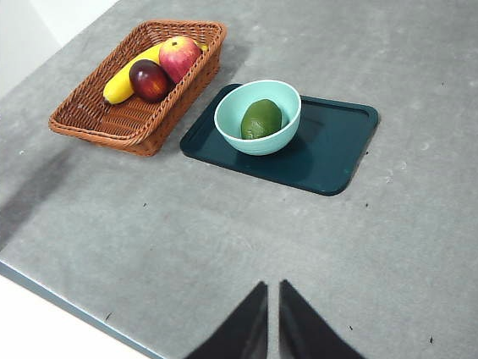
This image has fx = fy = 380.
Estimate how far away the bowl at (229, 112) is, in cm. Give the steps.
Actual size ≈ 11.5 cm
Edges: (214, 117), (299, 117)
Apparent size = 299 - 214 = 85 px
Distance from the camera = focal length * actual size / apparent size = 380 * 11.5 / 85 = 51.4 cm
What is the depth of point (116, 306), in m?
0.445
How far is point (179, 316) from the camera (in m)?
0.423
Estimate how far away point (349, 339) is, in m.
0.375
